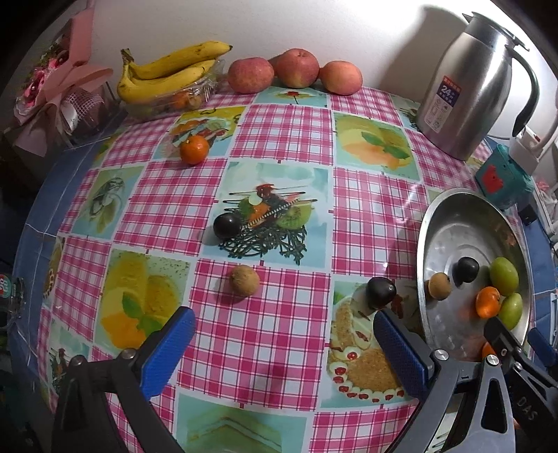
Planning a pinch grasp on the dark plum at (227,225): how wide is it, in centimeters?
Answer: 2.7 centimeters
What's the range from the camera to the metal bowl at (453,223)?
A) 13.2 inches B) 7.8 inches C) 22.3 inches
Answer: B
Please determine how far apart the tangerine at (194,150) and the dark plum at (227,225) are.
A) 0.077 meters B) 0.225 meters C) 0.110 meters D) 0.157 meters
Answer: C
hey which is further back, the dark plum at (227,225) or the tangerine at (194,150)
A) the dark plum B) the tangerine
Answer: B
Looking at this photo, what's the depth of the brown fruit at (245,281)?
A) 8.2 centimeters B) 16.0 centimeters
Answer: B
